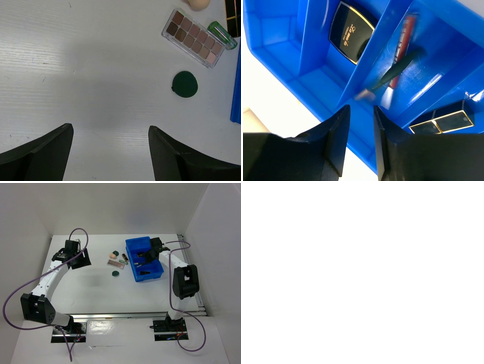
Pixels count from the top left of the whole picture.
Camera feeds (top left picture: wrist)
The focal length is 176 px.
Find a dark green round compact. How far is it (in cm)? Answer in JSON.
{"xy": [184, 83], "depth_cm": 34.4}
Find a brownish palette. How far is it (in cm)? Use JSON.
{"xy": [194, 38], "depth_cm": 32.6}
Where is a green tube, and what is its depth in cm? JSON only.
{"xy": [221, 35], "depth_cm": 32.7}
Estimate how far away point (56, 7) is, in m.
0.26
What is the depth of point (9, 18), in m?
0.25
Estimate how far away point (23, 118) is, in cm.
29.1
